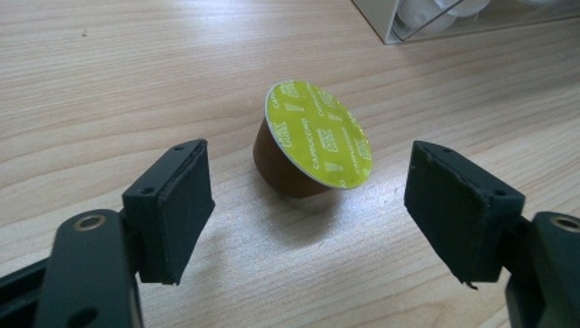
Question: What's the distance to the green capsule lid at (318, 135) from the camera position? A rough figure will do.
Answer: 5 inches

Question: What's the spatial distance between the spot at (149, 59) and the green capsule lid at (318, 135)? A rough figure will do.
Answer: 5 inches

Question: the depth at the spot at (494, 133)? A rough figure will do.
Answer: 7 inches

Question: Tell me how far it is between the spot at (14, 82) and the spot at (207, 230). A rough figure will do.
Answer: 5 inches

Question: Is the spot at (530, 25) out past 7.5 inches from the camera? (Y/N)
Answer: Y

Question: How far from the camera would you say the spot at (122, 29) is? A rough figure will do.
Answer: 7 inches

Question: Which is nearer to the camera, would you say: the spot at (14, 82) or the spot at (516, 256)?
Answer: The spot at (516, 256)

